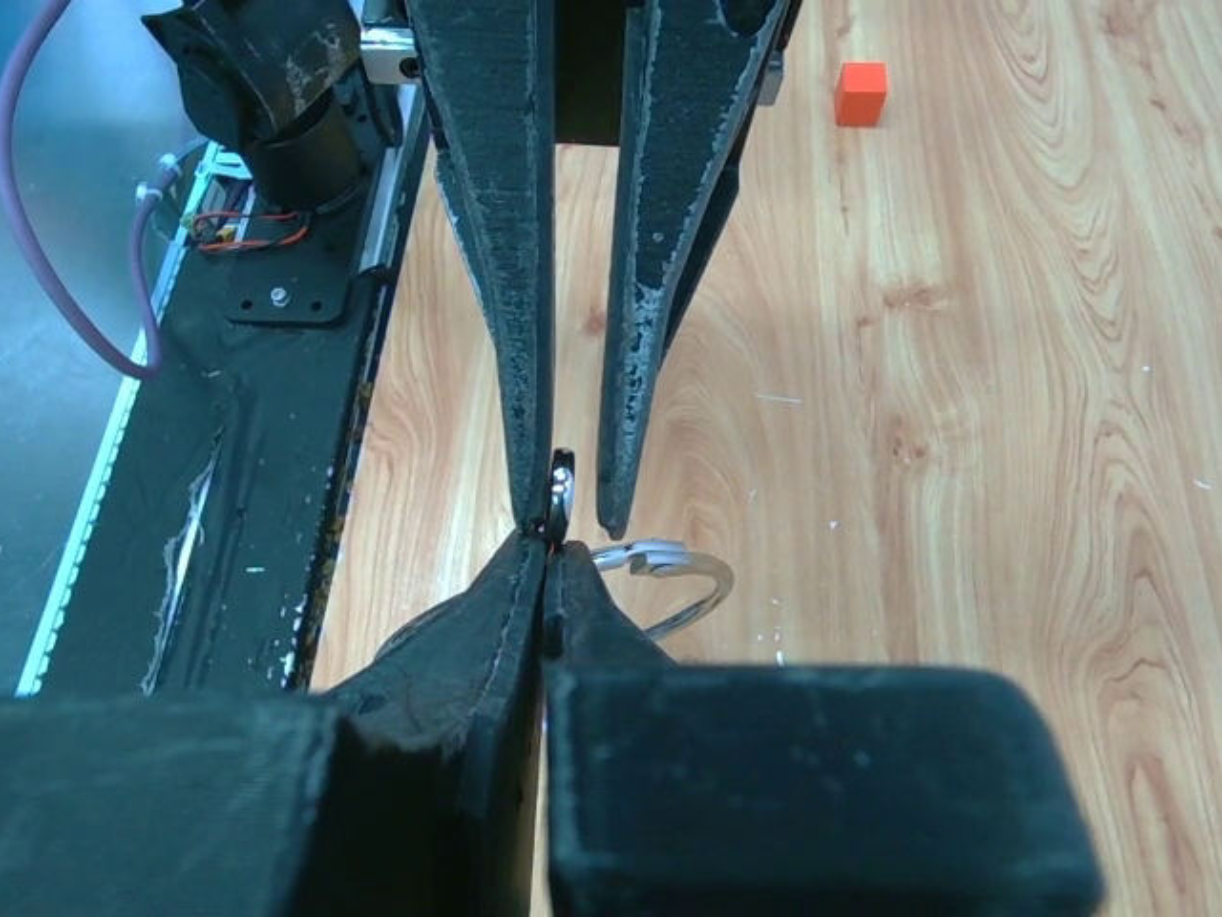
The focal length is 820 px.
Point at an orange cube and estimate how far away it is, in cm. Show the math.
Position in the image: (862, 81)
Opposite edges: (861, 62), (861, 127)
Size in the image = 127 − 62 = 65 px
Real size ≈ 3.6 cm
Depth = focal length × real size ÷ size in the image = 820 × 3.6 ÷ 65 = 45.4 cm
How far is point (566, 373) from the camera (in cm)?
43.3
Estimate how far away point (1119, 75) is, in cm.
49.4
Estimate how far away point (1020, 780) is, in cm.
3.2
